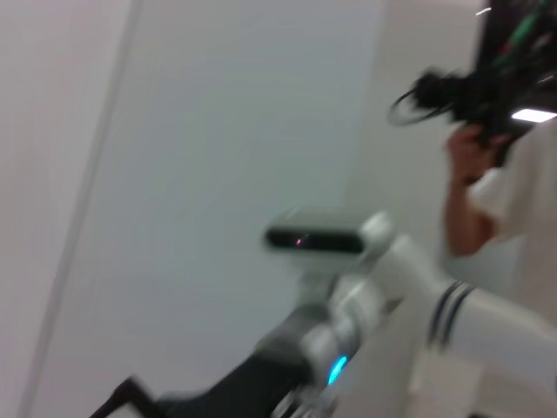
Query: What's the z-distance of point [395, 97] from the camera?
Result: 183.2 centimetres.
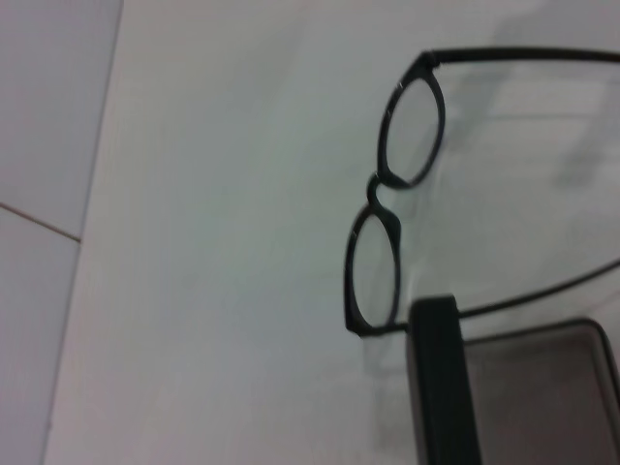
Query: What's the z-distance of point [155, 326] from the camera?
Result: 39.9 centimetres.
